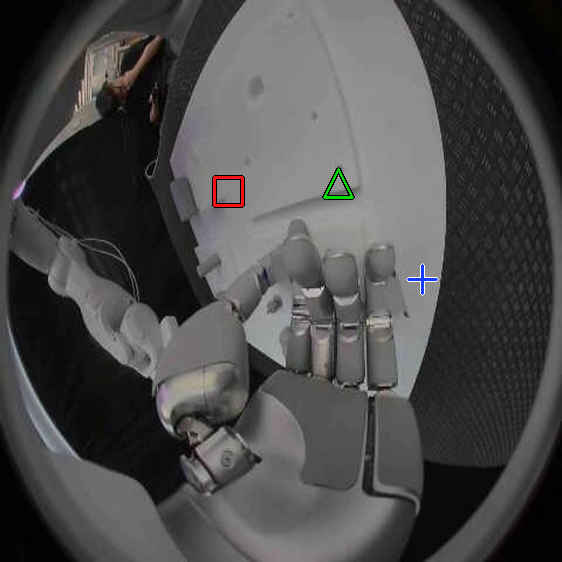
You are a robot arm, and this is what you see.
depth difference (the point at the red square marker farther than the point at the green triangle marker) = 0.08 metres
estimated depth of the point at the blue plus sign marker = 0.08 metres
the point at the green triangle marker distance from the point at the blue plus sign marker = 0.08 metres
